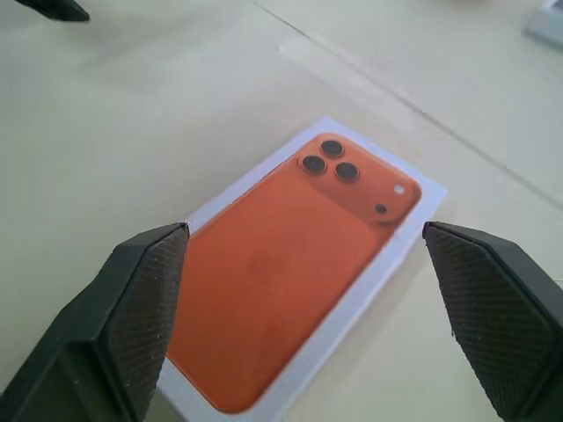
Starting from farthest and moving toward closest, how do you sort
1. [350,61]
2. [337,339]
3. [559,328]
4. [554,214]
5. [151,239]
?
[350,61] > [554,214] > [337,339] > [151,239] > [559,328]

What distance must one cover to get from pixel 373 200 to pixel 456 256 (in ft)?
0.495

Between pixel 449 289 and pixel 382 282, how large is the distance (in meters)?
0.113

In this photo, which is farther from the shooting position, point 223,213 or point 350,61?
point 350,61

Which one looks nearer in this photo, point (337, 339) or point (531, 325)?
point (531, 325)

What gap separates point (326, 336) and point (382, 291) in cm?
4.2

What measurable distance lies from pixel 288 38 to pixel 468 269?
35.4 centimetres

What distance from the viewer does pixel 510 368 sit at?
6.6 centimetres

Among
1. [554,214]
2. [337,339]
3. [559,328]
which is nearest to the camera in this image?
[559,328]

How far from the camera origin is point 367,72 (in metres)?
0.346

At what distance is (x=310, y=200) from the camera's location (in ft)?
0.751

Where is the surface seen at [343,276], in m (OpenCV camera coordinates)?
(0.038, 0.038, 0.198)

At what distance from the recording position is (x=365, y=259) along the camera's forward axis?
20.6 centimetres

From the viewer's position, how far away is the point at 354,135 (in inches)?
11.01

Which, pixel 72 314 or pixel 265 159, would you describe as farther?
pixel 265 159

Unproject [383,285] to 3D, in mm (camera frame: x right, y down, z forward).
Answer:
(60, 43, 197)

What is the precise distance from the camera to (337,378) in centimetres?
16.5

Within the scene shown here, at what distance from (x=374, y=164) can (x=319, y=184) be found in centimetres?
4.9

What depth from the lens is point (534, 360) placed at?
61 mm

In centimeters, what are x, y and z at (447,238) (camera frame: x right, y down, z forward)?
(4.5, 0.7, 9.1)

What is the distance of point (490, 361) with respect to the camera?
72mm

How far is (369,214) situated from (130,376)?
7.36 inches

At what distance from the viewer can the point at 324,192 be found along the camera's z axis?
0.234 meters
